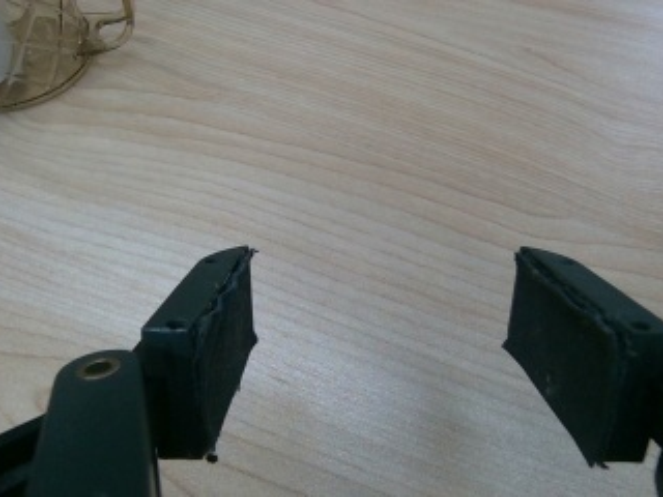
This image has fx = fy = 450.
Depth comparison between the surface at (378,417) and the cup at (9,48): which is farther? In terms of distance to the camera, between the surface at (378,417) and the cup at (9,48) the larger belongs to the cup at (9,48).
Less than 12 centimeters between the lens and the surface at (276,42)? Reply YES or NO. NO.
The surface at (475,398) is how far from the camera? In camera coordinates, the surface at (475,398) has a depth of 13.6 centimeters.
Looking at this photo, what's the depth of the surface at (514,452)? As far as I can tell, the surface at (514,452) is 12.8 centimeters from the camera.
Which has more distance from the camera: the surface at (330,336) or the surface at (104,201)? Comparing the surface at (330,336) and the surface at (104,201), the more distant object is the surface at (104,201).
